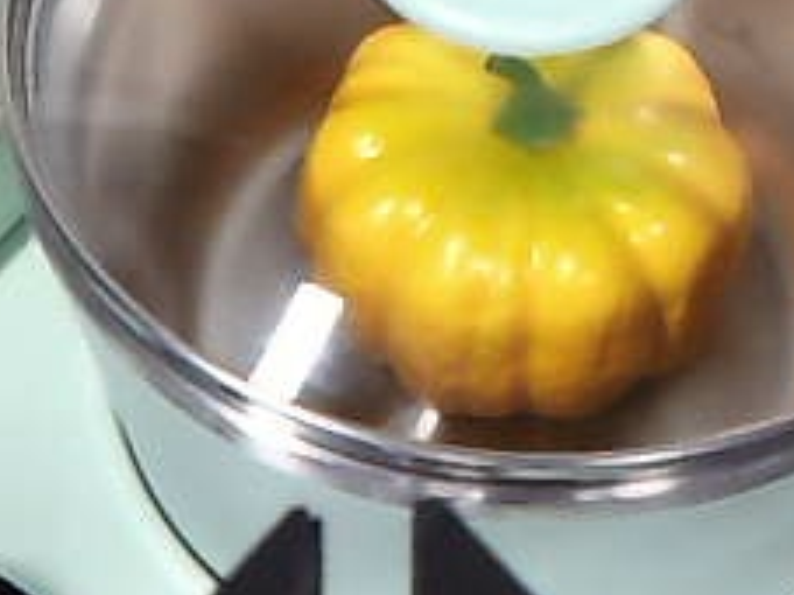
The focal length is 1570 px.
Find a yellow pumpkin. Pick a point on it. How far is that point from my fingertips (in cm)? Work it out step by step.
Where the fingertips would meet: pixel (372, 559), depth ≈ 12.3 cm
Yellow pumpkin: pixel (522, 222), depth ≈ 26.1 cm
Ahead = object depth − fingertip depth = 26.1 − 12.3 = 13.8 cm
Right of the fingertips ≈ 2.6 cm
Down from the fingertips ≈ -2.3 cm
Straight-line distance = √(ahead² + right² + down²) = √(13.8² + 2.6² + (-2.3)²) = 14.2 cm
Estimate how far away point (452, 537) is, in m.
0.113
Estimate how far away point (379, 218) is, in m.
0.266
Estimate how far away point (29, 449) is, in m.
0.294
